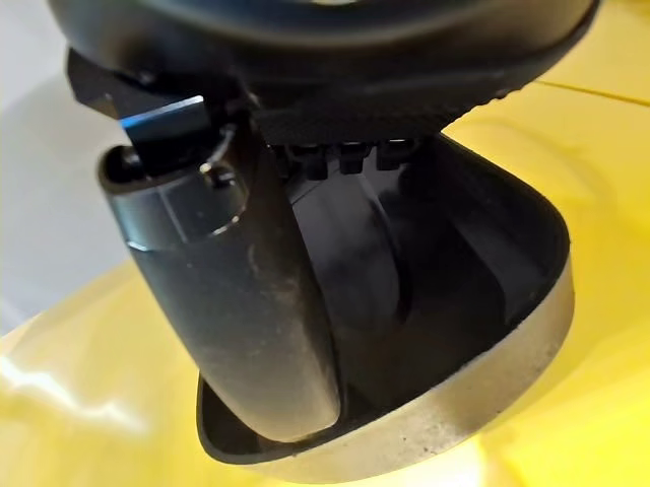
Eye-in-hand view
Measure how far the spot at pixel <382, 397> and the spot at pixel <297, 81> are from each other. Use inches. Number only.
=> 4.2
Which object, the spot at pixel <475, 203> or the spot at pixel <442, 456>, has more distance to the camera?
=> spot at pixel <475, 203>
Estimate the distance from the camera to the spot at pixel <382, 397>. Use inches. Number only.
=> 4.4
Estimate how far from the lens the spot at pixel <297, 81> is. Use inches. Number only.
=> 2.1
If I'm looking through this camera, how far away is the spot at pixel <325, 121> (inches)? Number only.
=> 2.6
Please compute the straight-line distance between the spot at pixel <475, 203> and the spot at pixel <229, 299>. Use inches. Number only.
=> 4.6
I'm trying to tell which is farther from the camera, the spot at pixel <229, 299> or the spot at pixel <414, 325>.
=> spot at pixel <414, 325>
